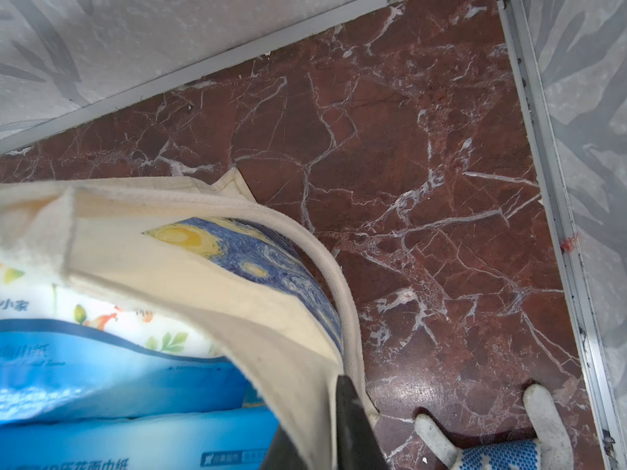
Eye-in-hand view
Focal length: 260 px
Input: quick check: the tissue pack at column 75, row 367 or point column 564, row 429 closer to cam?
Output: tissue pack at column 75, row 367
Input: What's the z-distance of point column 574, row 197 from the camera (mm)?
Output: 328
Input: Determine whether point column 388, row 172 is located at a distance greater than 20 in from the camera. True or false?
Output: False.
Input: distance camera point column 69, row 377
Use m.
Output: 0.13
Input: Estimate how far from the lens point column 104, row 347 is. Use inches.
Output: 5
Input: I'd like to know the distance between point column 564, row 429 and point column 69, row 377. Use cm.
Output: 47
